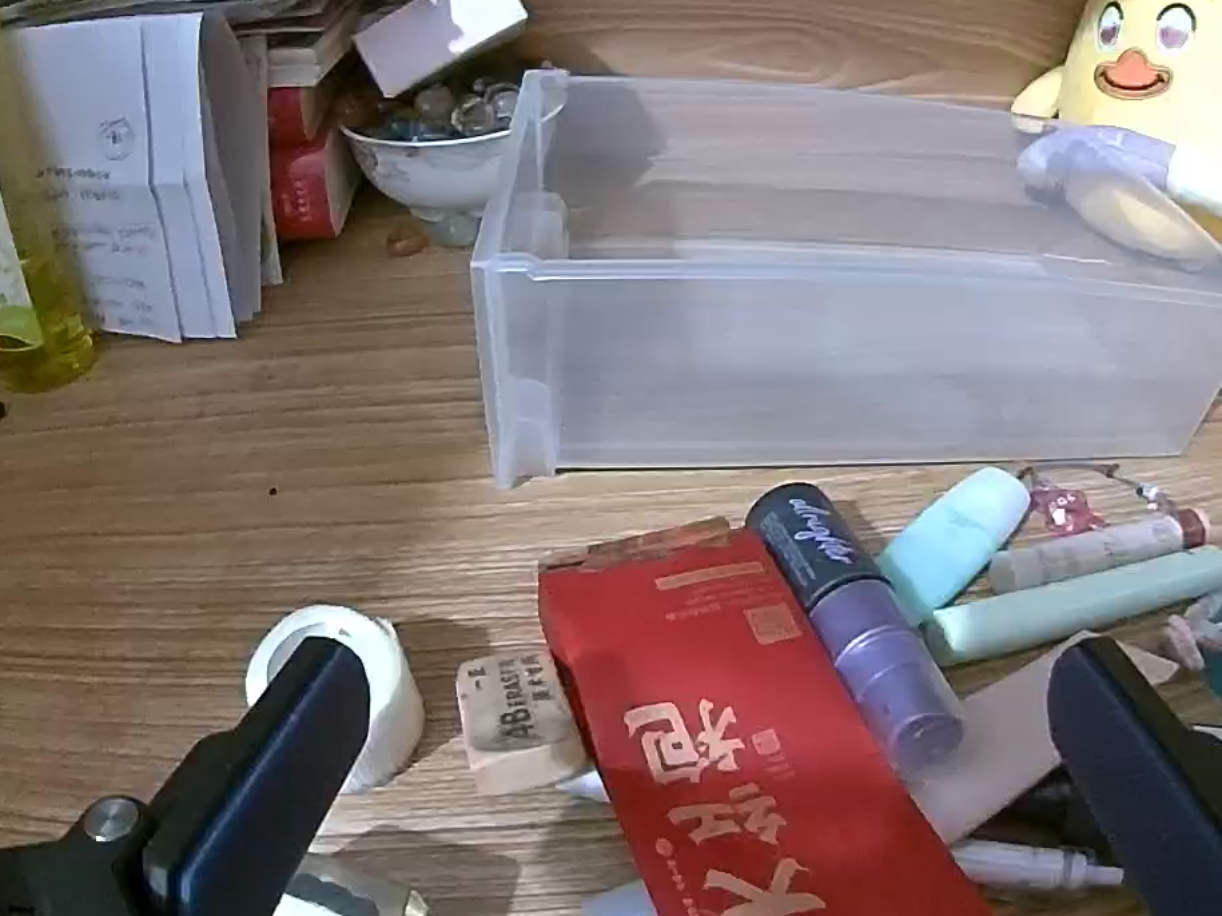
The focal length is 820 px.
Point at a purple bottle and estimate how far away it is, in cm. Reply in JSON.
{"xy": [906, 703], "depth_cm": 15.5}
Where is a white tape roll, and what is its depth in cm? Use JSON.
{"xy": [393, 696], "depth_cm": 15.9}
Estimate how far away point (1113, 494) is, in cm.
26.0
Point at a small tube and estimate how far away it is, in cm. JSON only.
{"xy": [1113, 546], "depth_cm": 22.3}
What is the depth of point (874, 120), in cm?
34.1
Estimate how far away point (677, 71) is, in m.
0.420
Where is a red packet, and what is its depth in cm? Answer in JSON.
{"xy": [809, 895], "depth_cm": 12.3}
